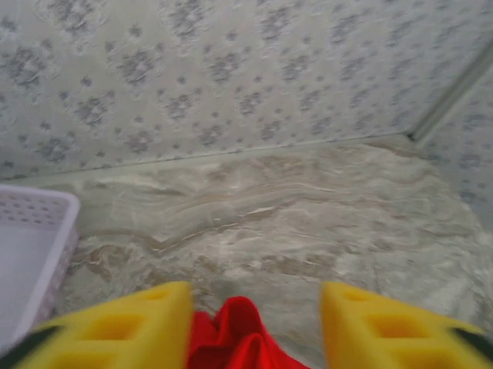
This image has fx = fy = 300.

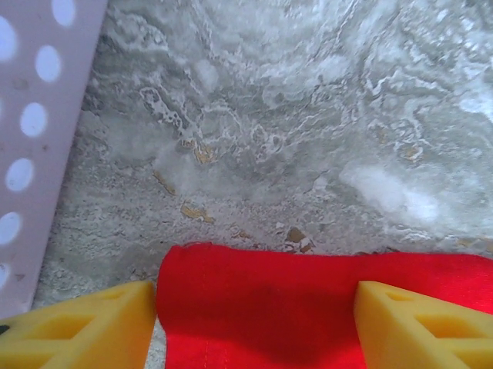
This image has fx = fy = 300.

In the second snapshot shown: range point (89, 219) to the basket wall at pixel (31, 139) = 3.4 cm.
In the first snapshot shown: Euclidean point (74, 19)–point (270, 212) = 35.4 cm.
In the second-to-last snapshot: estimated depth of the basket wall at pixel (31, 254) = 35.8 cm.
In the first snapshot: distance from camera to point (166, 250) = 40.8 cm.
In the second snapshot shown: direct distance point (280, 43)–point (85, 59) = 6.0 cm.
